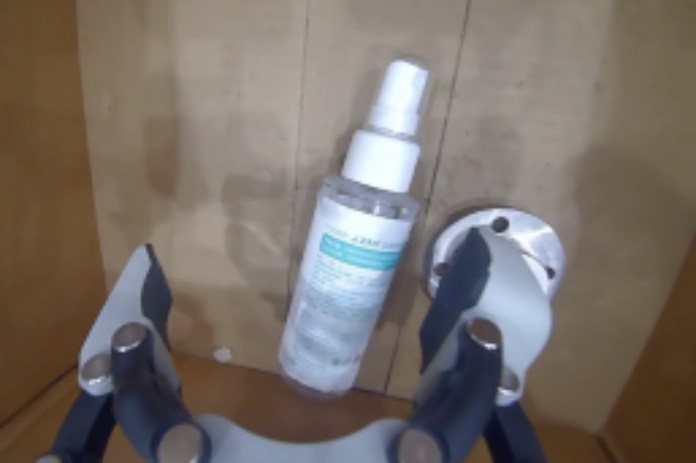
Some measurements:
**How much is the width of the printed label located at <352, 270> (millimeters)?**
~34 millimetres

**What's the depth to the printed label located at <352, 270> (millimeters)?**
~115 millimetres

